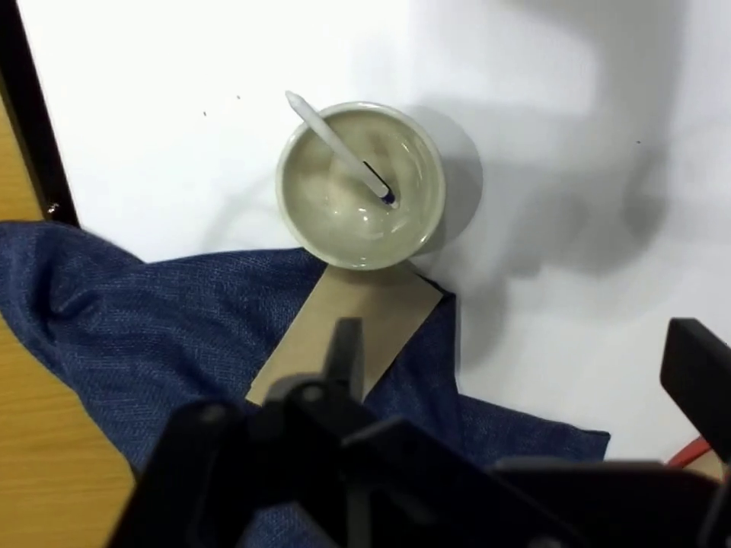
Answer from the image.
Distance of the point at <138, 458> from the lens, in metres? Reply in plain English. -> From where the picture was taken, the point at <138, 458> is about 0.536 m away.
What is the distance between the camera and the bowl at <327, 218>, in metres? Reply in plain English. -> Along the camera's viewing axis, the bowl at <327, 218> is 0.486 m out.
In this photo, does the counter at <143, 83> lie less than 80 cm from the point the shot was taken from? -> Yes.
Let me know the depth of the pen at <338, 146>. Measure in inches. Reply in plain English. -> The pen at <338, 146> sits 16.5 in from the camera.
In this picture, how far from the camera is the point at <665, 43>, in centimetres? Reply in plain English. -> The point at <665, 43> sits 43.0 cm from the camera.
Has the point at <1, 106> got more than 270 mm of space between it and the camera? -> Yes.
